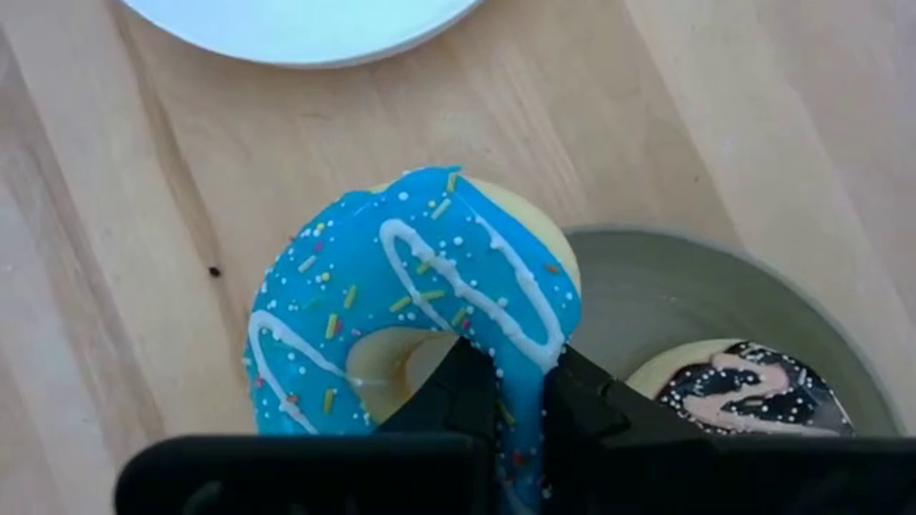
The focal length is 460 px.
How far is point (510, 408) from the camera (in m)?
0.080
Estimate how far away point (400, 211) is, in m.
0.084
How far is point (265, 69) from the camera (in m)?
0.185
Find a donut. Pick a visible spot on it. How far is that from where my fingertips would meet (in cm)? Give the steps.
Where the fingertips would meet: at (506, 338), depth ≈ 10.9 cm
Donut: at (431, 259), depth ≈ 8.2 cm
Ahead = object depth - fingertip depth = 8.2 - 10.9 = -2.7 cm
Right of the fingertips ≈ -1.6 cm
Down from the fingertips ≈ -1.8 cm
Straight-line distance = √(ahead² + right² + down²) = √((-2.7)² + (-1.6)² + (-1.8)²) = 3.6 cm
